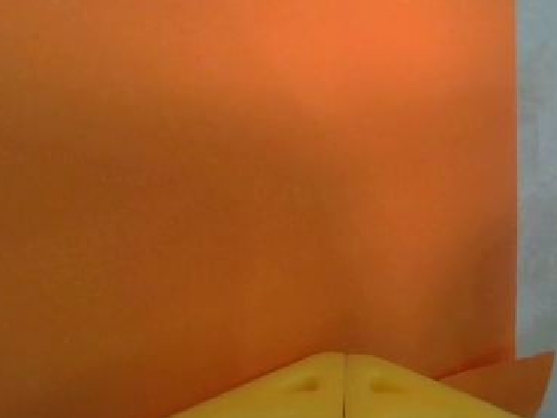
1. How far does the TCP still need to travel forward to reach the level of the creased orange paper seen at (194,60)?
0.2in or so.
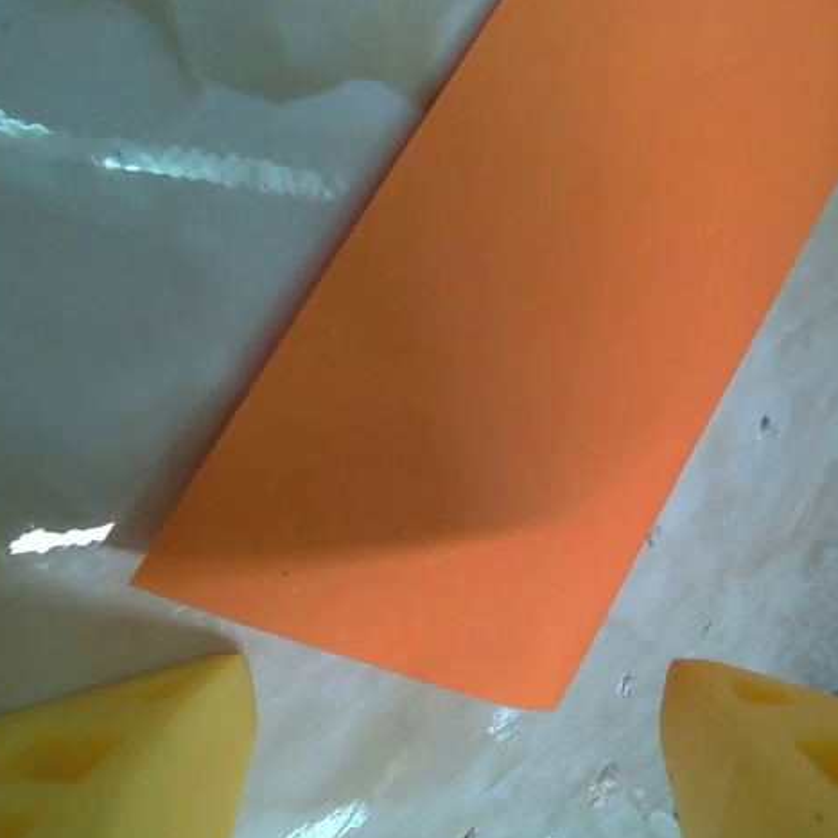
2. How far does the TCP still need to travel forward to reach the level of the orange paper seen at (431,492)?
0.8in or so.
